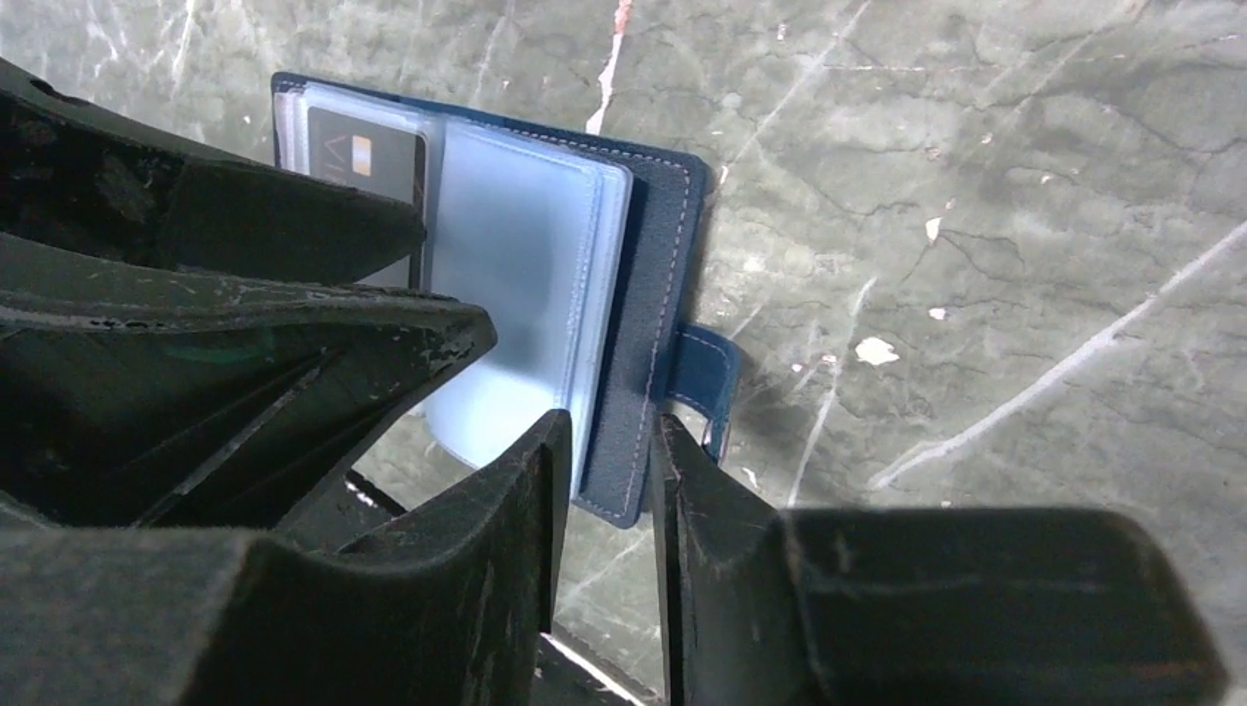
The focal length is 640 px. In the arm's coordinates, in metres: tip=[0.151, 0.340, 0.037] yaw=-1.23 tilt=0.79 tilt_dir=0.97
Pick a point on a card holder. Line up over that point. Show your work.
Card holder: pixel (668, 361)
Spot straight below the gripper: (655, 404)
Error right in the image: about 0.003 m
Error up in the image: about 0.012 m
Image right, in the arm's axes = (cos(yaw), sin(yaw)) = (cos(-1.23), sin(-1.23)) = (0.334, -0.942)
Image up, in the arm's axes = (-sin(yaw), cos(yaw)) = (0.942, 0.334)
Move = error right * image right + error up * image up = 0.003 * (0.334, -0.942) + 0.012 * (0.942, 0.334) = (0.012, 0.001) m
New position = tip + move = (0.151, 0.340) + (0.012, 0.001) = (0.163, 0.341) m
Length of the move = sqrt(0.012^2 + 0.001^2) = 0.012 m
Lined up already (within 0.02 m)? 0.012 < 0.02, so yes
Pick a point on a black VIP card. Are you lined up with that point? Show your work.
Black VIP card: pixel (369, 158)
Spot straight below the gripper: (655, 404)
Error right in the image: about -0.093 m
Error up in the image: about 0.063 m
Image right, in the arm's axes = (cos(yaw), sin(yaw)) = (cos(-1.23), sin(-1.23)) = (0.334, -0.942)
Image up, in the arm's axes = (-sin(yaw), cos(yaw)) = (0.942, 0.334)
Move = error right * image right + error up * image up = -0.093 * (0.334, -0.942) + 0.063 * (0.942, 0.334) = (0.028, 0.109) m
New position = tip + move = (0.151, 0.340) + (0.028, 0.109) = (0.179, 0.449) m
Length of the move = sqrt(0.028^2 + 0.109^2) = 0.113 m
Lined up (within 0.02 m)? 0.113 >= 0.02, so no
